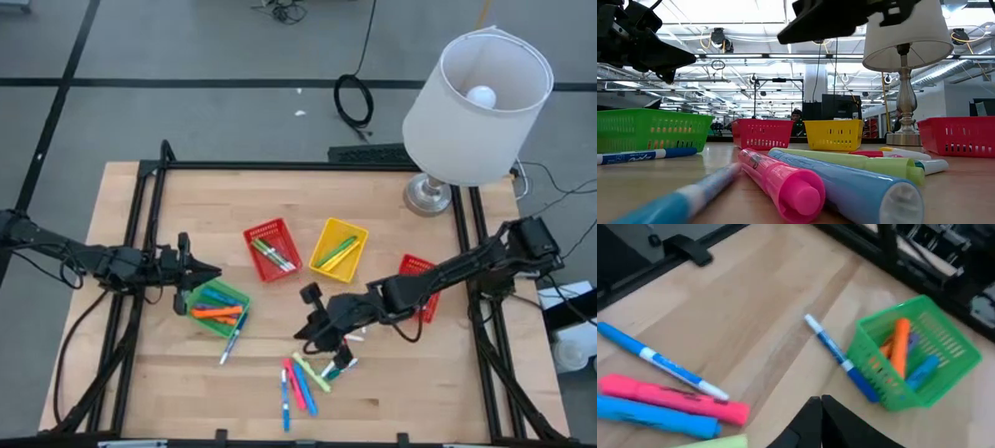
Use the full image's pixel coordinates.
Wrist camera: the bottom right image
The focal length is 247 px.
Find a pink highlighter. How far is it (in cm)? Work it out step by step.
Location: (674, 399)
Opposite edges: (598, 380), (747, 415)
Apparent span = √((747 - 598)² + (415 - 380)²) = 153 px
Real span ≈ 12.0 cm
Distance from the camera = focal length · real span / apparent span = 247 · 12.0 / 153 = 19.4 cm
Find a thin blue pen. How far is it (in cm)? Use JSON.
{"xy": [659, 361], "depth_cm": 22.0}
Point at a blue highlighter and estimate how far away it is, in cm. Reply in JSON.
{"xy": [633, 413], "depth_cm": 18.7}
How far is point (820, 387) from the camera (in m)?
0.270
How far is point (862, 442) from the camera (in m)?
0.063
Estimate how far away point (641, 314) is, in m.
0.247
